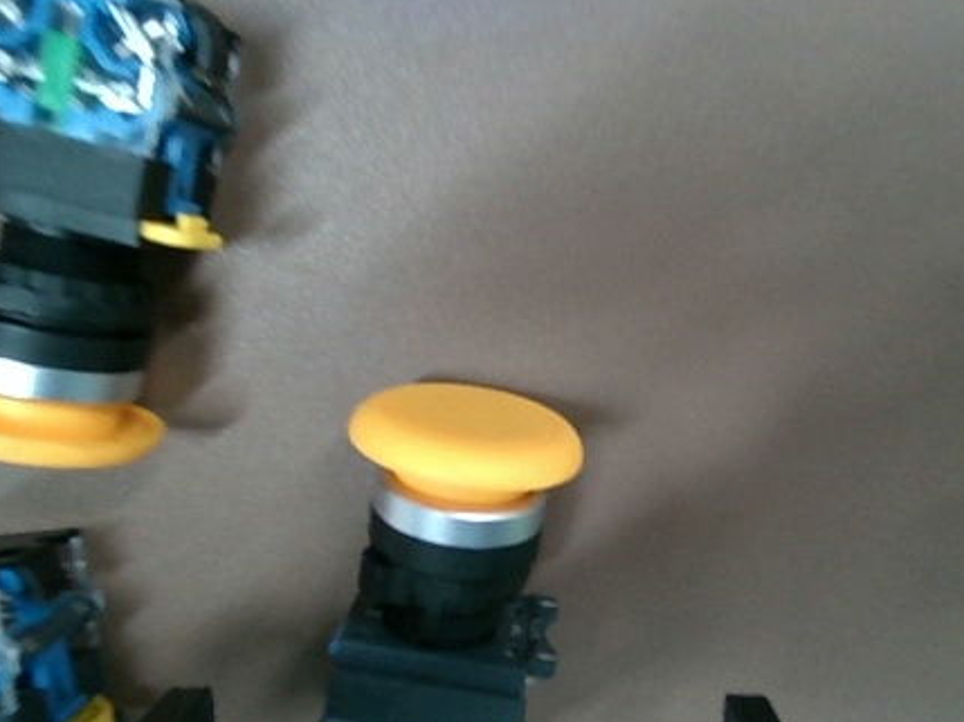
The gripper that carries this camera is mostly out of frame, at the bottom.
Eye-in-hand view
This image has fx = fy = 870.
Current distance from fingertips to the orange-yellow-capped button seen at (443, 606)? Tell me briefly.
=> roughly 32 millimetres
